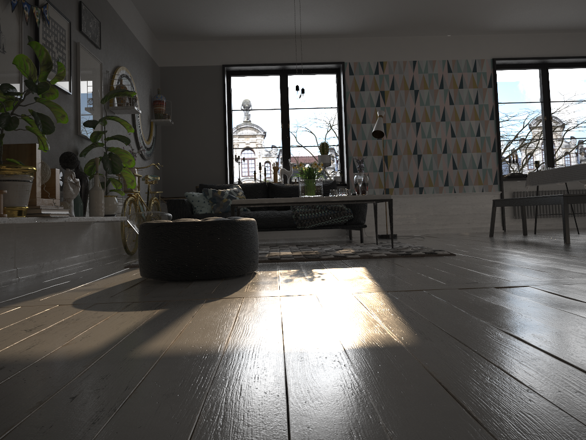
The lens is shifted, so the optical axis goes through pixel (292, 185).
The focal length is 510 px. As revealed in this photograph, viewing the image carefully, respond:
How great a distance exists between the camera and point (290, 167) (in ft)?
24.9

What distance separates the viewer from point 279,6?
641 centimetres

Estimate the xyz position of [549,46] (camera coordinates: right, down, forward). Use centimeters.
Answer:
(393, -213, 777)

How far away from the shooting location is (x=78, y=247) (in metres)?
4.23

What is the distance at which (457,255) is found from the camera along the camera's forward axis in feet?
12.6

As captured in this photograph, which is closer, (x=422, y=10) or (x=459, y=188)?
(x=422, y=10)

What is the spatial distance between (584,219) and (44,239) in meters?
7.66

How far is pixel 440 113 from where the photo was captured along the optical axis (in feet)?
25.1

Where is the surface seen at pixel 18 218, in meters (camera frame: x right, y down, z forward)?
(-1.44, 0.17, 2.66)

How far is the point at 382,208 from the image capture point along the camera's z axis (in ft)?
24.7

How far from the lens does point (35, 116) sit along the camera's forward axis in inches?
105

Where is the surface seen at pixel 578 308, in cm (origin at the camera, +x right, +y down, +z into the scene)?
(97, 42, 172)

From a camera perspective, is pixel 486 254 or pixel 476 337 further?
pixel 486 254

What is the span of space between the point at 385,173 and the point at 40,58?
558 centimetres

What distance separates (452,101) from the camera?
7.67 metres

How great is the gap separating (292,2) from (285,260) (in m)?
3.77

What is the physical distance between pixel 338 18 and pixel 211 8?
1.71m

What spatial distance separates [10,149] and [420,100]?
5.99 metres

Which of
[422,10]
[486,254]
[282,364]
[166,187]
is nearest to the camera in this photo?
[282,364]

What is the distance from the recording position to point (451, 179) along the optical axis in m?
7.59

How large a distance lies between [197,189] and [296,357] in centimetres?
601

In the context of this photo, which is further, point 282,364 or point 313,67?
point 313,67

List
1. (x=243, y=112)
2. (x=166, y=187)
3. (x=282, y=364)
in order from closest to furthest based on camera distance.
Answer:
(x=282, y=364), (x=166, y=187), (x=243, y=112)
